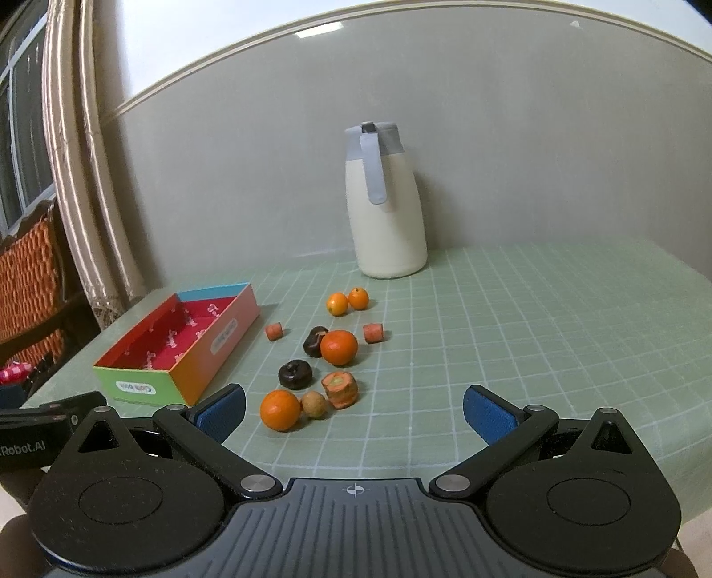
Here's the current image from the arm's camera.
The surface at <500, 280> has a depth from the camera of 49.4 cm.
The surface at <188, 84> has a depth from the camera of 59.1 cm.
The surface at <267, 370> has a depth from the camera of 39.2 cm.
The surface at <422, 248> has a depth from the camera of 56.9 cm.
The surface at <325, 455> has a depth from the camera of 26.0 cm.
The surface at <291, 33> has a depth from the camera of 51.8 cm.
